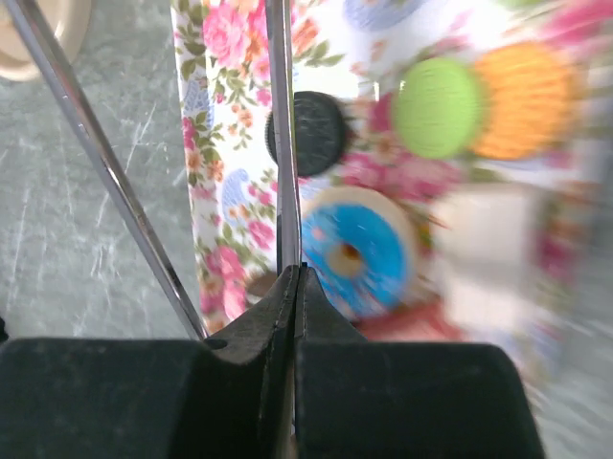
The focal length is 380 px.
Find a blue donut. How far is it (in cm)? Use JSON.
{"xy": [371, 294], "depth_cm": 19.0}
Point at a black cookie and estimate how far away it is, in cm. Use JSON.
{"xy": [320, 126], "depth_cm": 19.6}
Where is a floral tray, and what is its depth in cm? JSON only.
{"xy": [354, 45], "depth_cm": 19.0}
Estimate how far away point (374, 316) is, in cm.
19.5
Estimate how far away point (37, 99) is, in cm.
30.9
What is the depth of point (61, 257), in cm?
36.2
